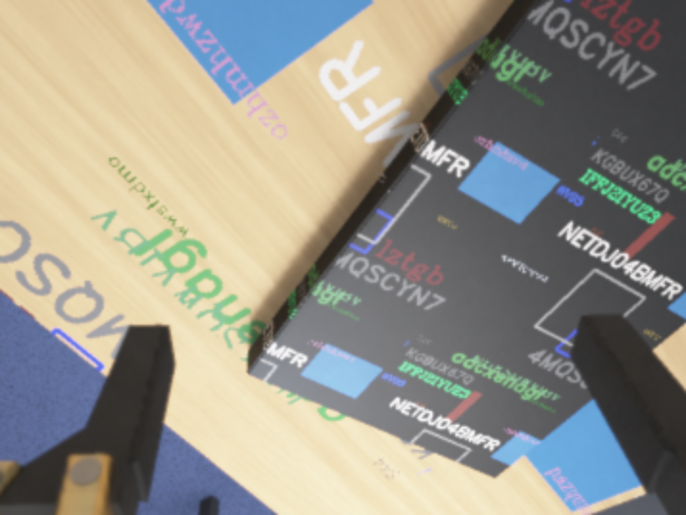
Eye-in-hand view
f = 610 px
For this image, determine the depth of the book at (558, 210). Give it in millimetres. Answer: 242 millimetres
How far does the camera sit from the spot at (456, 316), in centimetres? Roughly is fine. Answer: 27 centimetres
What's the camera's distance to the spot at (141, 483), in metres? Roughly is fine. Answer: 0.10 metres
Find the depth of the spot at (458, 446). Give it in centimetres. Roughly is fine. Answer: 32 centimetres
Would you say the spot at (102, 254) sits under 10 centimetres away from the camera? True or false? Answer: false
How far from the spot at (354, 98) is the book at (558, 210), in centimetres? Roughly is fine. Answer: 9 centimetres
